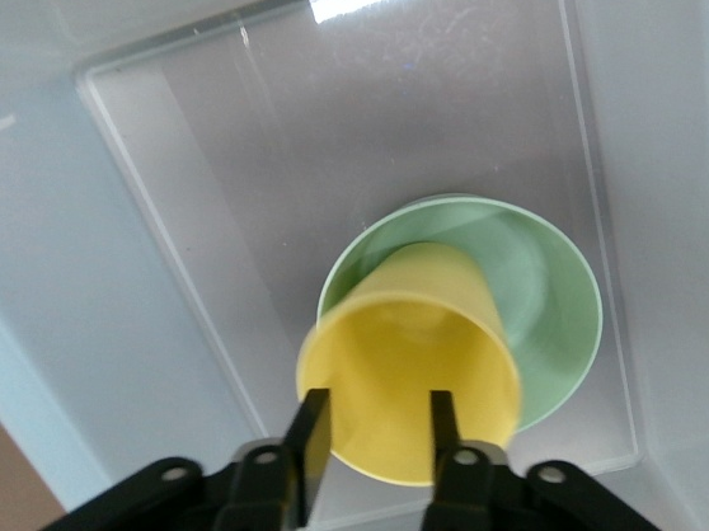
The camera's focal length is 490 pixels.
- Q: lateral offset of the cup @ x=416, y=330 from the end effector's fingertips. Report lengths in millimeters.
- Taken left-right from the claw, the cup @ x=416, y=330 is located 13 millimeters to the right.
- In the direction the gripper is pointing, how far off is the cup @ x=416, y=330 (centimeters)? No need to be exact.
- Depth-wise, along the approach, the cup @ x=416, y=330 lies in front of the fingers by 9 centimeters.
